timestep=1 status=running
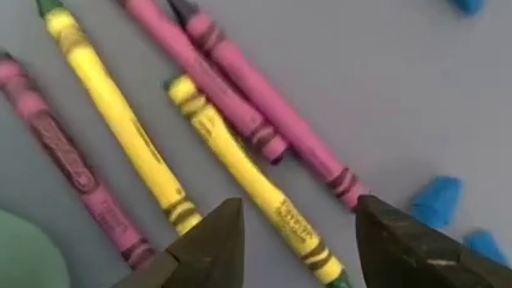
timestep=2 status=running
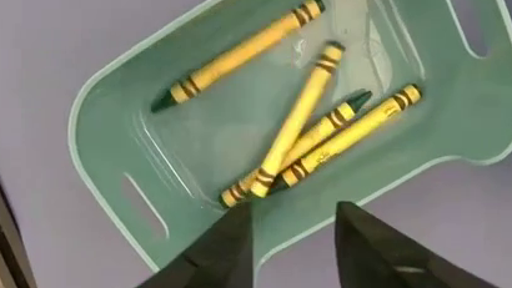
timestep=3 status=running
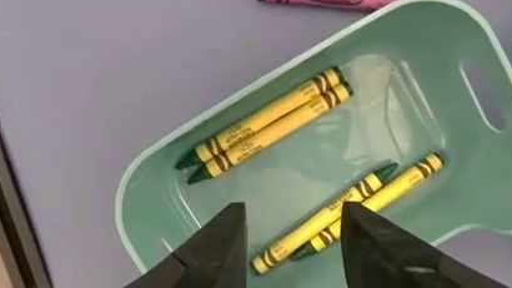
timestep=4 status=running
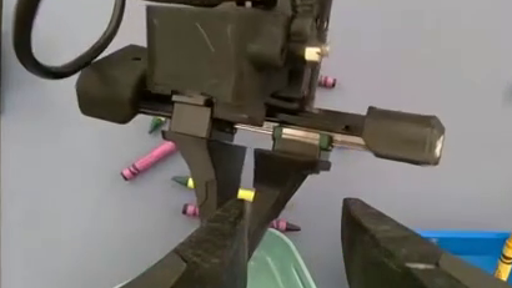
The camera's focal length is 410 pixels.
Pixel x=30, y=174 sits 325 mm from the camera.
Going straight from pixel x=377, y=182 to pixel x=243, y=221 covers 265 mm.
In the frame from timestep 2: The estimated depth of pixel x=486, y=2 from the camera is 139 mm.
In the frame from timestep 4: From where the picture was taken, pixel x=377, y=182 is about 332 mm away.
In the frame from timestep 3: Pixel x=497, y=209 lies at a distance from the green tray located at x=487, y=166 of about 22 mm.
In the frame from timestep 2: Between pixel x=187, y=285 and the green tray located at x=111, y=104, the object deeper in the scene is the green tray located at x=111, y=104.
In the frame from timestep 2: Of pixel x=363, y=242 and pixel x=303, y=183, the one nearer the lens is pixel x=363, y=242.
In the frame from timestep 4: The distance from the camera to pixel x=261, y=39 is 146 mm.
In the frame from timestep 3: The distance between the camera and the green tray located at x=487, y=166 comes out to 182 mm.
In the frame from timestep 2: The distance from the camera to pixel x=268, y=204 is 209 mm.
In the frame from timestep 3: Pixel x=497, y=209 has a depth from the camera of 169 mm.
